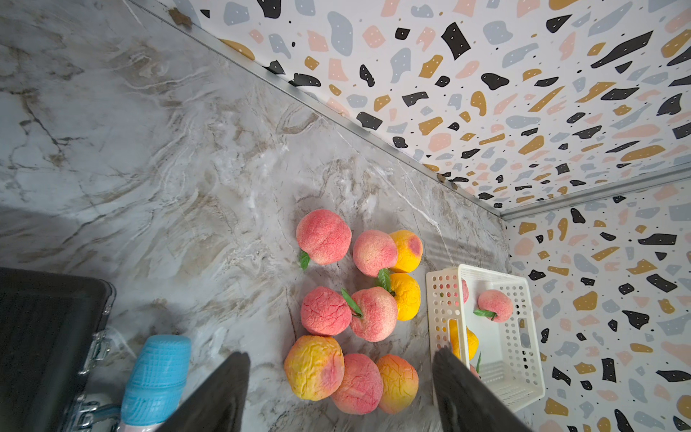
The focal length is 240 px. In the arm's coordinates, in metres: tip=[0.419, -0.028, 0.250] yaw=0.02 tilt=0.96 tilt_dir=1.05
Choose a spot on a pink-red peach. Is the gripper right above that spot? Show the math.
Pink-red peach: at (322, 233)
Spot straight below the gripper: (218, 327)
Gap right in the image: about 0.098 m
Gap up in the image: about 0.104 m
Image right, in the arm's axes = (cos(yaw), sin(yaw)) = (cos(0.02), sin(0.02)) = (1.000, 0.020)
Image up, in the arm's axes = (-sin(yaw), cos(yaw)) = (-0.020, 1.000)
Move = gap right * image right + gap up * image up = 0.098 * (1.000, 0.020) + 0.104 * (-0.020, 1.000) = (0.096, 0.106) m
Target = tip + move = (0.419, -0.028) + (0.096, 0.106) = (0.515, 0.078) m
Distance to move = sqrt(0.096^2 + 0.106^2) = 0.143 m
Lined up (within 0.02 m)? 0.143 >= 0.02, so no
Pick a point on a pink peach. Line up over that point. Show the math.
Pink peach: at (375, 252)
Spot straight below the gripper: (218, 327)
Gap right in the image: about 0.190 m
Gap up in the image: about 0.090 m
Image right, in the arm's axes = (cos(yaw), sin(yaw)) = (cos(0.02), sin(0.02)) = (1.000, 0.020)
Image up, in the arm's axes = (-sin(yaw), cos(yaw)) = (-0.020, 1.000)
Move = gap right * image right + gap up * image up = 0.190 * (1.000, 0.020) + 0.090 * (-0.020, 1.000) = (0.188, 0.094) m
Target = tip + move = (0.419, -0.028) + (0.188, 0.094) = (0.607, 0.066) m
Distance to move = sqrt(0.188^2 + 0.094^2) = 0.210 m
Already lined up (within 0.02 m)? 0.210 >= 0.02, so no
